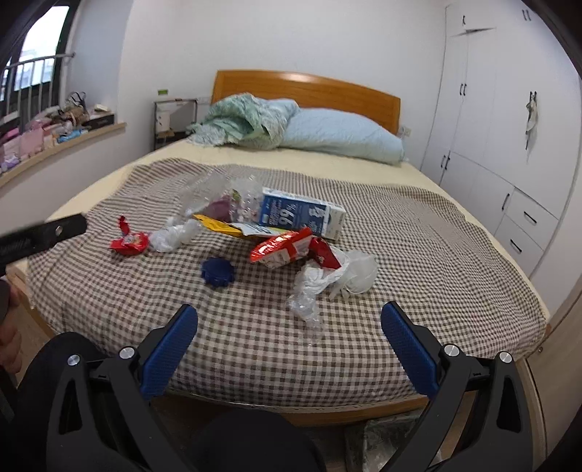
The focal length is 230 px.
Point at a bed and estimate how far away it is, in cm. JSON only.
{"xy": [455, 254], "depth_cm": 51.4}
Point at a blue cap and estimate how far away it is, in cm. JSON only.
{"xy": [217, 273], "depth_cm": 32.0}
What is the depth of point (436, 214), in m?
0.748
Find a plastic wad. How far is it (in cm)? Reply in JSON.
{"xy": [335, 280], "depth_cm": 32.7}
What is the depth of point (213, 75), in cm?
153.5
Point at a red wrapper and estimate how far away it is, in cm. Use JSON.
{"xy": [291, 249], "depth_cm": 29.1}
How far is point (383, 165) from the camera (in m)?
1.267
